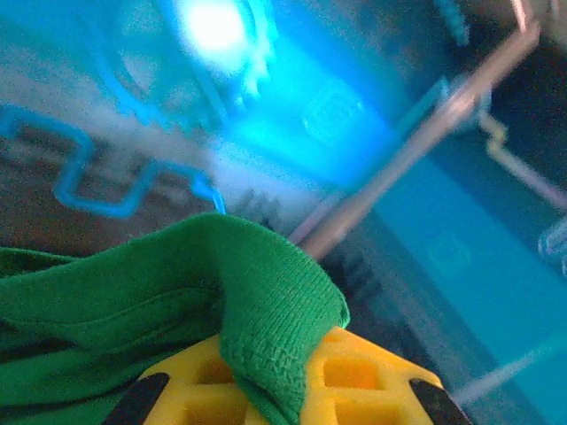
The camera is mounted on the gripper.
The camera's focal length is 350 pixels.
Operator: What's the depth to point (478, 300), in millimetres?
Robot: approx. 725 mm
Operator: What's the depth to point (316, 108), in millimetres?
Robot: approx. 694 mm
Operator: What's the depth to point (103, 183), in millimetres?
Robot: approx. 611 mm
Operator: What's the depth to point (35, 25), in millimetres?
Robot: approx. 419 mm
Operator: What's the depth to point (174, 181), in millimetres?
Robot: approx. 674 mm
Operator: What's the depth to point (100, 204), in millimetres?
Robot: approx. 640 mm
